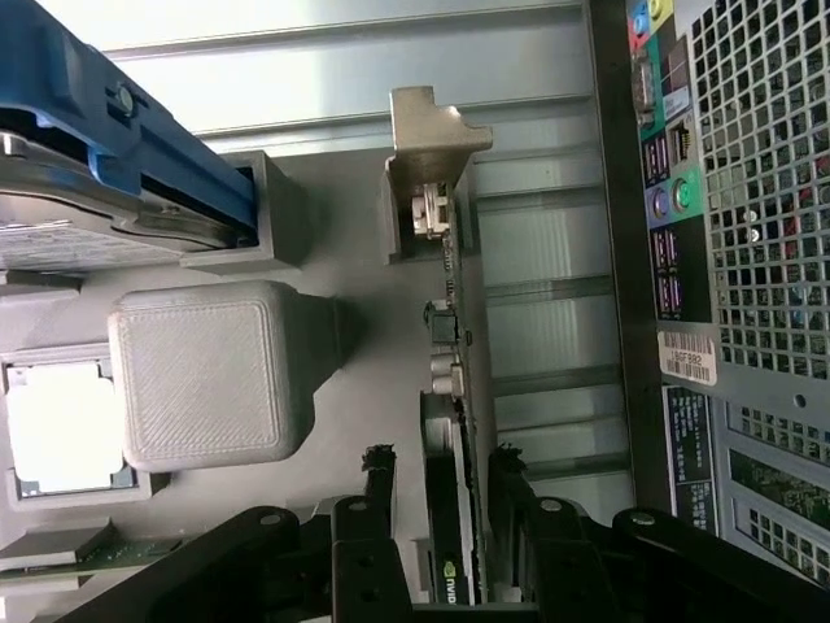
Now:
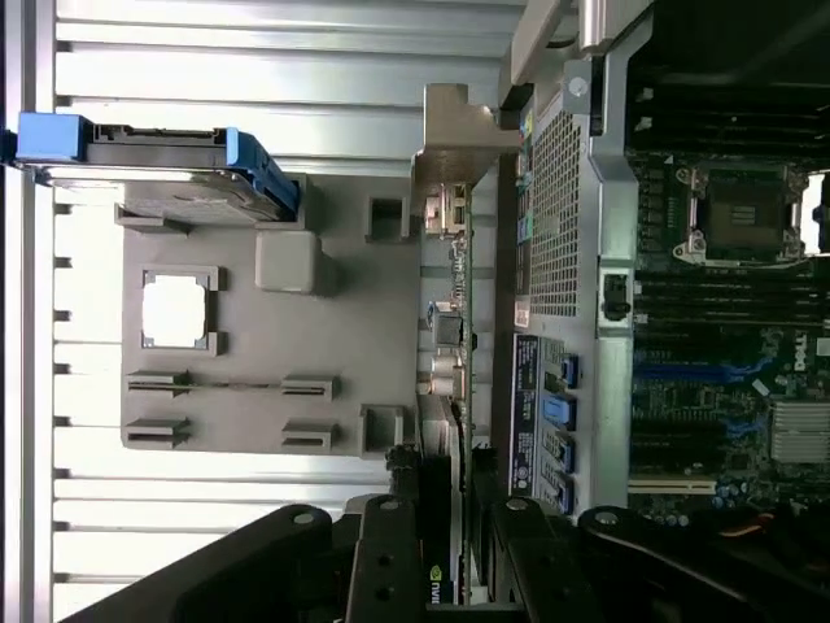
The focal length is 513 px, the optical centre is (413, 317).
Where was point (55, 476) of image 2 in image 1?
out of view
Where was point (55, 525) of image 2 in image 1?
out of view
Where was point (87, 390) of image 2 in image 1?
out of view
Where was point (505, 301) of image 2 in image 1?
[645, 335]
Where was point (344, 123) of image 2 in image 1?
[320, 65]
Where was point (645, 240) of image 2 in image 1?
out of view
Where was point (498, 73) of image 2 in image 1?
out of view
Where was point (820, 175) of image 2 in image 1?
out of view
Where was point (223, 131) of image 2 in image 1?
out of view
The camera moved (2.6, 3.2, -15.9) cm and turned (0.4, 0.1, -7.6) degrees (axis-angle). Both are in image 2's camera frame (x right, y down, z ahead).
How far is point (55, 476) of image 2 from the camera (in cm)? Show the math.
Same point in image 1: out of view, so can't triangulate
Depth by eye: about 38.6 cm
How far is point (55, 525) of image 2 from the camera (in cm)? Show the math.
Same point in image 1: out of view, so can't triangulate
Depth by eye: about 38.6 cm
